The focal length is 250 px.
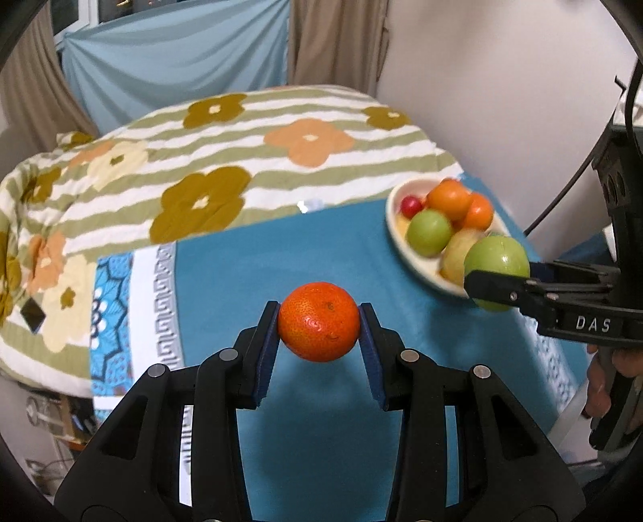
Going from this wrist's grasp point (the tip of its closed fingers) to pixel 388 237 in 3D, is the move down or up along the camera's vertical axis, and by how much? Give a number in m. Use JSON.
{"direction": "up", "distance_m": 0.045}

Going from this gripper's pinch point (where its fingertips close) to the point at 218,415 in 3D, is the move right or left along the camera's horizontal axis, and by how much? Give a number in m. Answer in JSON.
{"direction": "left", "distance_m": 0.026}

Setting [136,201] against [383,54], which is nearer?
[136,201]

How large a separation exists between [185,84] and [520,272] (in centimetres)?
154.9

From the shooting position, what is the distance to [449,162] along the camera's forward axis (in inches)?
28.67

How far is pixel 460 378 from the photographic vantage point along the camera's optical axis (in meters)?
0.066

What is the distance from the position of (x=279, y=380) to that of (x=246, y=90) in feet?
4.956

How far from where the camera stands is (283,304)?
108 mm

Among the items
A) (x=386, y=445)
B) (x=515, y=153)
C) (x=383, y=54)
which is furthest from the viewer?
(x=383, y=54)

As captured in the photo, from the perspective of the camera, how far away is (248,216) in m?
0.531

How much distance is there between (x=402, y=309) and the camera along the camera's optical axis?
0.251 meters

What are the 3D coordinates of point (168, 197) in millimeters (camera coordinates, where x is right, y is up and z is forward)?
(-416, 133, 577)

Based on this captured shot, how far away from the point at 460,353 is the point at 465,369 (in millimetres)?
20

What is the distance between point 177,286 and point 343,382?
20.1 centimetres

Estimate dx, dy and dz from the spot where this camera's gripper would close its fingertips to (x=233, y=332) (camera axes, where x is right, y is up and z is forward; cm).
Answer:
(-8.5, -5.0, 9.1)

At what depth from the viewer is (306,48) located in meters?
0.997

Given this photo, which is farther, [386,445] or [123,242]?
[123,242]

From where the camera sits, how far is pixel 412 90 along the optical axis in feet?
3.338

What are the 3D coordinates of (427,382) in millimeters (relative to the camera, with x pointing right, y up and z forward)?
(33, -42, 62)

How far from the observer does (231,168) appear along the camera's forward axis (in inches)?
25.21

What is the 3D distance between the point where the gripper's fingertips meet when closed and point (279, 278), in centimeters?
13.9

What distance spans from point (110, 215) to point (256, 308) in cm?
63.8

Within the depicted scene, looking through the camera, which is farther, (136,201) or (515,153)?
(515,153)

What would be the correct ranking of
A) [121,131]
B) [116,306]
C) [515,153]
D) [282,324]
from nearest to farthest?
1. [282,324]
2. [116,306]
3. [515,153]
4. [121,131]

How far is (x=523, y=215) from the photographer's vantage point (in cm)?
69.5

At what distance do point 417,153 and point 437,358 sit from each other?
719 millimetres

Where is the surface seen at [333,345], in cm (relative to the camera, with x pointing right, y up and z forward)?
(0.6, -4.2, 9.7)
